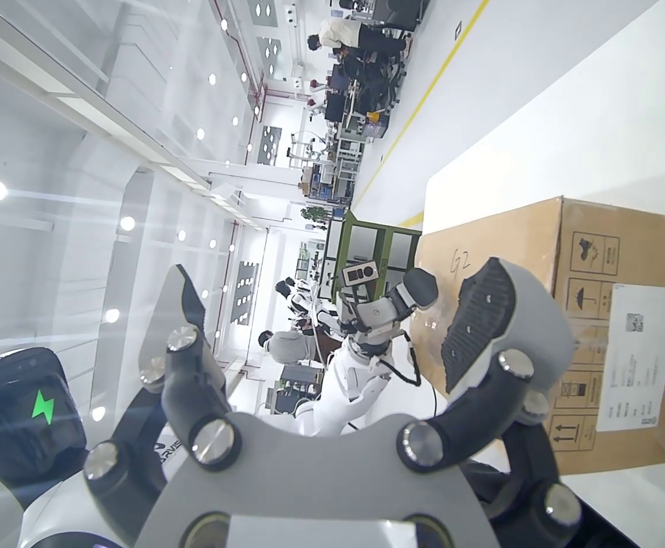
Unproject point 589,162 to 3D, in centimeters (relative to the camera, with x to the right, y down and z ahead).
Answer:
(35.7, -15.3, 35.2)

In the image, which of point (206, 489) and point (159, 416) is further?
point (159, 416)

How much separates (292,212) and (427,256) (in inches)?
261.88

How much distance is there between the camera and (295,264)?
6.835 metres

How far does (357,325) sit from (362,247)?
1.911 m

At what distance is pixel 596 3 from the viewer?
938 mm

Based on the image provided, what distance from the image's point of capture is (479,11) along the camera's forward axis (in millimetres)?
1935

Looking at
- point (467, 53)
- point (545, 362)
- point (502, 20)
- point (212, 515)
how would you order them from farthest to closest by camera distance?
point (467, 53) → point (502, 20) → point (545, 362) → point (212, 515)

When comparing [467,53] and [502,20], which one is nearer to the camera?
[502,20]

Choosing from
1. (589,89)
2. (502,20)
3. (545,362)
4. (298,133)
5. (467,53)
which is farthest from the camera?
(298,133)

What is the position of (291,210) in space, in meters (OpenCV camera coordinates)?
(-1.092, -1.576, 6.862)

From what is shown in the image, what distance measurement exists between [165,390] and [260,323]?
23.621 feet

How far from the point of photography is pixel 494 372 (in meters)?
0.070

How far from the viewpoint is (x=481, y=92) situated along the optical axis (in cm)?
183.4

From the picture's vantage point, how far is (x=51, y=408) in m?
0.462

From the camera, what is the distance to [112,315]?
453.0 centimetres

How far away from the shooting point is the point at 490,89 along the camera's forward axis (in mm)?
1732

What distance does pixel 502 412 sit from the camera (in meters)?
0.064

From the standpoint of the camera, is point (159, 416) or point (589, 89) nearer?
point (159, 416)

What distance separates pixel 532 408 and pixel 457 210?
2.436 ft

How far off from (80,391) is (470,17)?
6.801 metres

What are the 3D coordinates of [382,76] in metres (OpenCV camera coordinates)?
(0.778, -3.170, 4.162)

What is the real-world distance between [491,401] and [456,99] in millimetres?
2842
